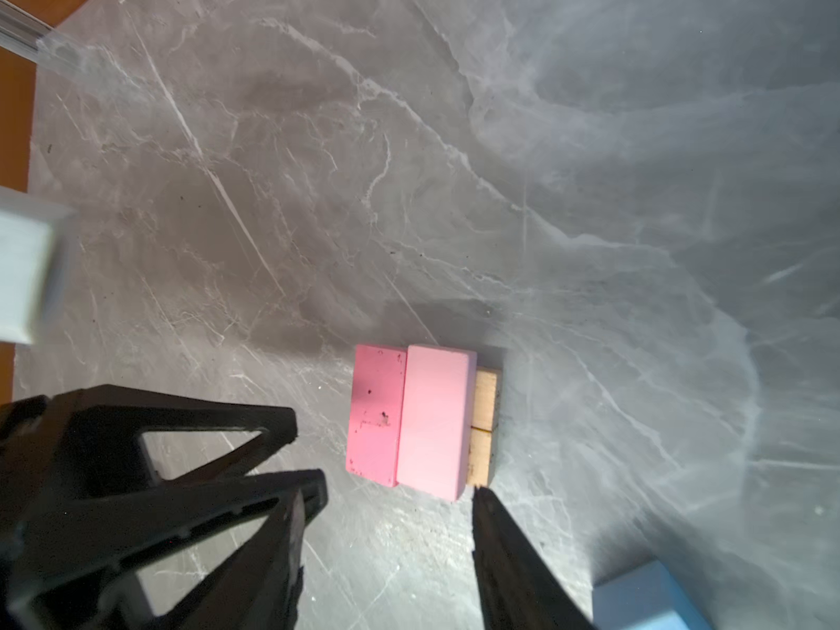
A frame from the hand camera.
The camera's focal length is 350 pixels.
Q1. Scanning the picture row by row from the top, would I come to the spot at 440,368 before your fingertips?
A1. Yes

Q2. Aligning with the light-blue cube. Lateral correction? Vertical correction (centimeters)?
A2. 9.3 cm right / 5.8 cm down

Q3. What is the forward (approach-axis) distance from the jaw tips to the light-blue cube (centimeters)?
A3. Approximately 0.6 cm

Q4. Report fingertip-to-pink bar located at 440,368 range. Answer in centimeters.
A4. Approximately 7.2 cm

